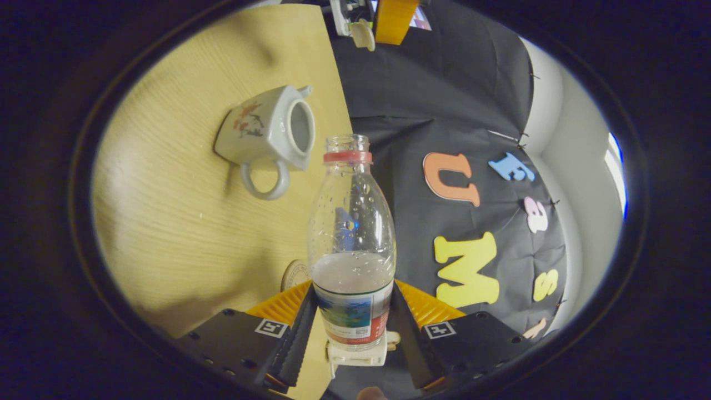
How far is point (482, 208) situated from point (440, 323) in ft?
2.74

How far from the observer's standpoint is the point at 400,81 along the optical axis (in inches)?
29.45

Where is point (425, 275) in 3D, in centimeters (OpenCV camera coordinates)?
(24.8, 29.3, 56.6)

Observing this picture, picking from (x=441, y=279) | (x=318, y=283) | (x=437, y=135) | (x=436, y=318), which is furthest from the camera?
(x=437, y=135)

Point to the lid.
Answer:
[362, 34]

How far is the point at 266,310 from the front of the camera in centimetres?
7.8

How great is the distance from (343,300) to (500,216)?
90.6cm

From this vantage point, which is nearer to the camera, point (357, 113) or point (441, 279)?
point (441, 279)

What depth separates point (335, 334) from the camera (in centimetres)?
10.8

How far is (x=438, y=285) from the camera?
0.54m

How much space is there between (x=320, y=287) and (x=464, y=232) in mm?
711

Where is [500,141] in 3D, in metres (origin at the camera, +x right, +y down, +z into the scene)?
(1.084, -0.536, 0.937)

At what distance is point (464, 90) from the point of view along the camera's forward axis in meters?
0.72

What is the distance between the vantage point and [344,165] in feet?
0.35

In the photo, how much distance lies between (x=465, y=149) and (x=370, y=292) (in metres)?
1.09

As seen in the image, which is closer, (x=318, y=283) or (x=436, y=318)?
(x=436, y=318)

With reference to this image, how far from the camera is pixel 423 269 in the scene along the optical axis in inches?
22.70

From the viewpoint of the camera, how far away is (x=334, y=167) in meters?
0.11
